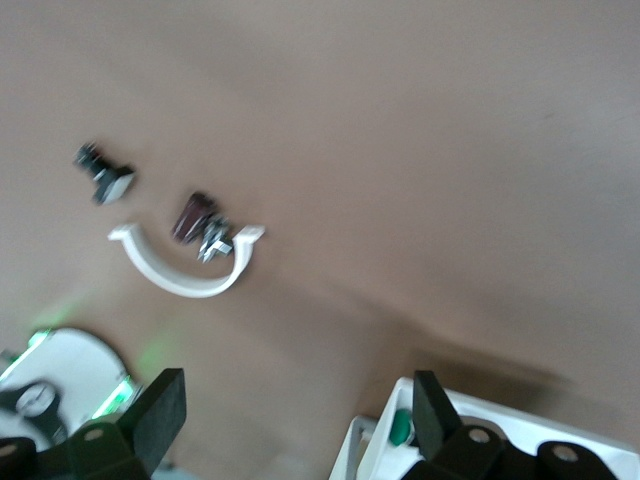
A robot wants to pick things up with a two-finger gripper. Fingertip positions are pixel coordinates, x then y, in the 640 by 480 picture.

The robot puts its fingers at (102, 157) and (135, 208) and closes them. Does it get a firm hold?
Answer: No

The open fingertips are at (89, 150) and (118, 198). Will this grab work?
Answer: No

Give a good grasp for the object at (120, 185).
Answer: [[72, 145], [139, 186]]

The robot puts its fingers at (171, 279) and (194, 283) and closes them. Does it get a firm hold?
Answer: No

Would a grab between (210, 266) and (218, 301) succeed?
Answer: Yes

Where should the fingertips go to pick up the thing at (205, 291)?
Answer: [[208, 272], [212, 297]]

